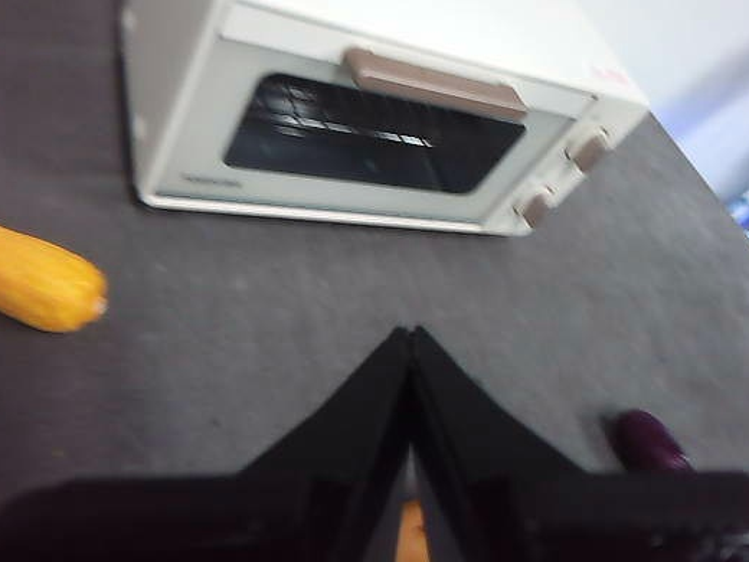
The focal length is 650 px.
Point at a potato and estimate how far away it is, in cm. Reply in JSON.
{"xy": [411, 535], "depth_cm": 38.6}
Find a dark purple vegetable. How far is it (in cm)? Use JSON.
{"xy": [650, 440], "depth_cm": 53.0}
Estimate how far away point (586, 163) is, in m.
0.547
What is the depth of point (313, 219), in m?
0.513
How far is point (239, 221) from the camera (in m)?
0.509
